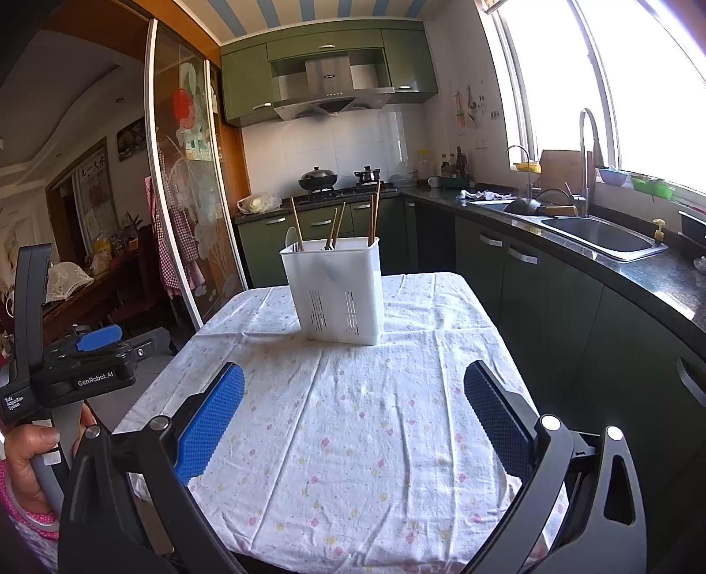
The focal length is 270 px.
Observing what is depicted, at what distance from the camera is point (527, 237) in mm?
624

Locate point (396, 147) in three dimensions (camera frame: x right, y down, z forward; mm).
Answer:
(431, -1348, 2273)

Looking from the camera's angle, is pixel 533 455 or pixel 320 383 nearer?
pixel 533 455

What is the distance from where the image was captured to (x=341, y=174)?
233.6 centimetres

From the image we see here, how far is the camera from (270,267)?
2084 mm

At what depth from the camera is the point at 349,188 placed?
2333mm

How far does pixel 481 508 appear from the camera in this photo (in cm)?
16.2

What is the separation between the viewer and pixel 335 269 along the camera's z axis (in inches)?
14.85

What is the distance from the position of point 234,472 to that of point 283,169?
2478 millimetres

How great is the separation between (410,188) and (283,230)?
107.7cm

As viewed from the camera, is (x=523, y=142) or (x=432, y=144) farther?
(x=432, y=144)

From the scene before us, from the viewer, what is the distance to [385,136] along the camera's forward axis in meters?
2.223

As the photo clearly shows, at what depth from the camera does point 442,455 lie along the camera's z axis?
227 millimetres

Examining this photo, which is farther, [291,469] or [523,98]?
[523,98]

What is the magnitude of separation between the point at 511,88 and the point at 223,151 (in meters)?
2.100

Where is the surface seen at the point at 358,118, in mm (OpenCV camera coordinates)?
(75, -1584, 2137)

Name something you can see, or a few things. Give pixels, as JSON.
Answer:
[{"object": "steel sink", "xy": [603, 234]}]

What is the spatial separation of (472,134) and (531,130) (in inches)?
20.56
